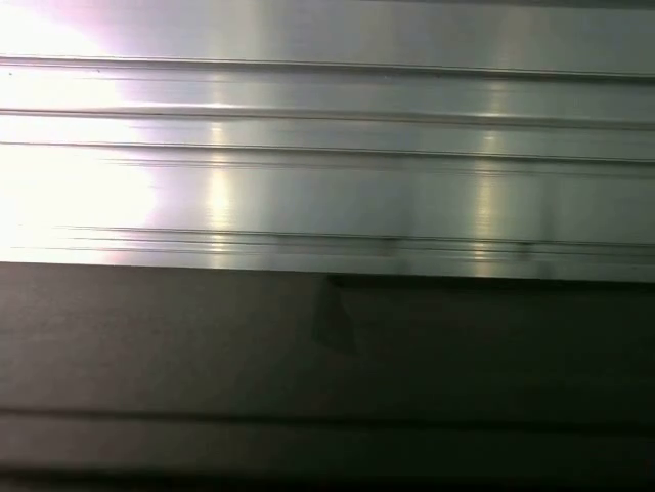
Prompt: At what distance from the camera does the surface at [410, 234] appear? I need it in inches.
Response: The range from the camera to the surface at [410, 234] is 8.2 inches.

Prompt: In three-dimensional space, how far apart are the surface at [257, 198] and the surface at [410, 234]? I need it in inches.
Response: Straight-line distance, the surface at [257, 198] to the surface at [410, 234]: 3.1 inches.

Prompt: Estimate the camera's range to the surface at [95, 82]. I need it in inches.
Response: The z-distance from the camera to the surface at [95, 82] is 7.5 inches.

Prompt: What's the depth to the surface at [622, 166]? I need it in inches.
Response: The surface at [622, 166] lies at roughly 7.6 inches from the camera.

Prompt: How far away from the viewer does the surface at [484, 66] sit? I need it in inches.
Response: The surface at [484, 66] is at a depth of 7.4 inches.

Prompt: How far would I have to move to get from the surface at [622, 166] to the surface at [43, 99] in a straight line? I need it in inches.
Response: The surface at [622, 166] and the surface at [43, 99] are 11.0 inches apart.

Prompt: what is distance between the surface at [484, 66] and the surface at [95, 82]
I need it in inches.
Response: The real-world distance between the surface at [484, 66] and the surface at [95, 82] is approximately 7.2 inches.

